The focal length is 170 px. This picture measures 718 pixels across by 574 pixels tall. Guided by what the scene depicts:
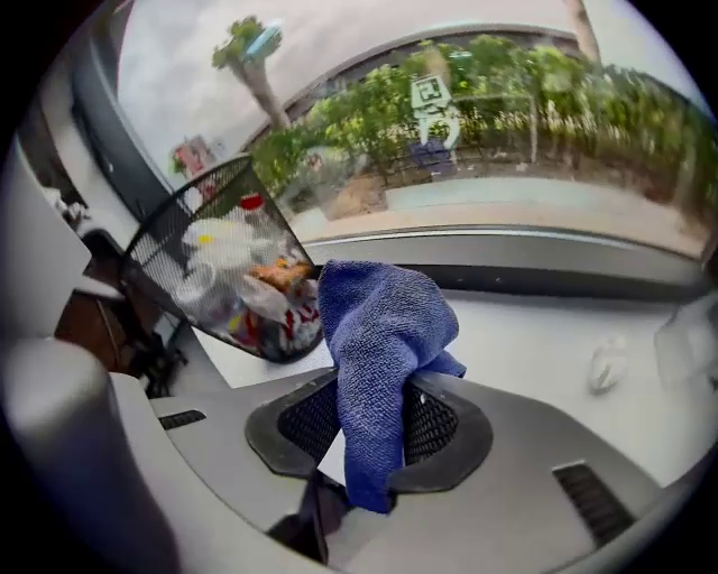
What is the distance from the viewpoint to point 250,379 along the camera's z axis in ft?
0.846

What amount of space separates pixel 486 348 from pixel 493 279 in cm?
9.2

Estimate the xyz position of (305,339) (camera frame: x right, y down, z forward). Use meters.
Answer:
(-0.094, 0.085, 0.261)

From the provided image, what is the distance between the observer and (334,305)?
0.335 feet

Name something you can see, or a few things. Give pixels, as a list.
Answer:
- blue cloth (381,326)

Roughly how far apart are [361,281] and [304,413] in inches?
2.93

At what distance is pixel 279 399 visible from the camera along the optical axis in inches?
2.43

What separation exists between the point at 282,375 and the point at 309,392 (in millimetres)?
227

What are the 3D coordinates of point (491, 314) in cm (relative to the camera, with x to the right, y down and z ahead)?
(15.7, 3.5, 18.0)

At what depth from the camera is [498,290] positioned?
19.0cm

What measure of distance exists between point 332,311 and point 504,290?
21.9cm

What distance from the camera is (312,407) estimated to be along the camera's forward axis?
0.068m

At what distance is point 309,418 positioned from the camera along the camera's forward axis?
2.61 inches

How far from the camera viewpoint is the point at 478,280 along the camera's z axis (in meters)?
0.207

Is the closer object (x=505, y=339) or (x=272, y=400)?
(x=272, y=400)

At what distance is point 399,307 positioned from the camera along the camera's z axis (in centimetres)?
8.6

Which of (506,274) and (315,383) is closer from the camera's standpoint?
(315,383)
